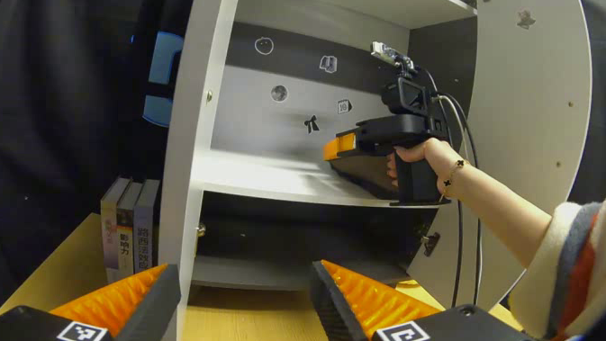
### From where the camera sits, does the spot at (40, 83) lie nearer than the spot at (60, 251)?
No.

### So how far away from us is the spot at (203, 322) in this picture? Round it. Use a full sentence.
The camera sees the spot at (203, 322) at a depth of 46 cm.

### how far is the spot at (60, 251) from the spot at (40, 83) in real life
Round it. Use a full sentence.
The spot at (40, 83) and the spot at (60, 251) are 57 cm apart.

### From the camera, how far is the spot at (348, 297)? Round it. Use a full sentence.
The image puts the spot at (348, 297) at a depth of 12 cm.

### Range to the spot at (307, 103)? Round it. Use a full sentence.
The camera is separated from the spot at (307, 103) by 68 cm.

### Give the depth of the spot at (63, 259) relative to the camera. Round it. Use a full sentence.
From the viewpoint of this photo, the spot at (63, 259) is 45 cm away.

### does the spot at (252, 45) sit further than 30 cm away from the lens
Yes.

